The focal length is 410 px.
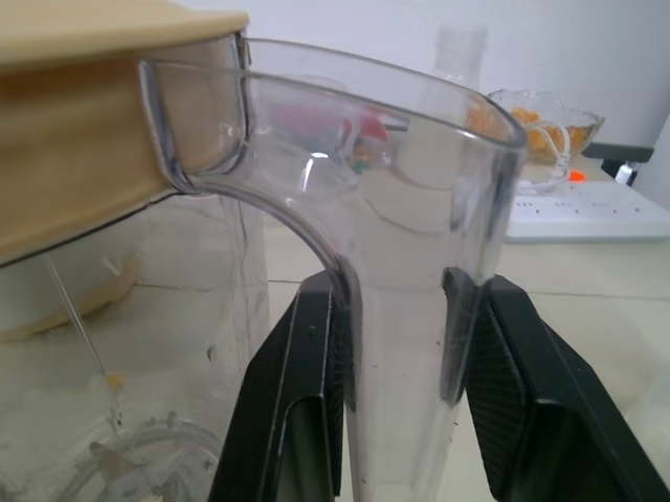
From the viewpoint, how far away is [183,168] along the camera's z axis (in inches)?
3.06

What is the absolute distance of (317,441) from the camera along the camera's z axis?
0.206 ft

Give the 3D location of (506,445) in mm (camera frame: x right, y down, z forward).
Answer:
(28, 31, 65)

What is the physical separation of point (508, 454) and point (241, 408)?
42mm

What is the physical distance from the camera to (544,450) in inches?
2.39

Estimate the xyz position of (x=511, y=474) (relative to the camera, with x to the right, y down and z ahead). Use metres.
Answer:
(0.028, 0.036, 0.065)

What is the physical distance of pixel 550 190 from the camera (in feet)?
1.43

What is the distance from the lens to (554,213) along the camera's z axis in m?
0.40

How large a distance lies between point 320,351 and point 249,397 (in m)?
0.01

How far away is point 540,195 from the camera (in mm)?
428

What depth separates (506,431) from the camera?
0.07m

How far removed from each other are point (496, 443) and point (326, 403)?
32mm

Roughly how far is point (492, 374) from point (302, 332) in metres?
0.03

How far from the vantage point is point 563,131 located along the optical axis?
0.48 m

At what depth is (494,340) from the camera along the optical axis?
0.07m

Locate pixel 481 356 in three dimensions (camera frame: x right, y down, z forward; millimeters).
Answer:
(26, 19, 73)
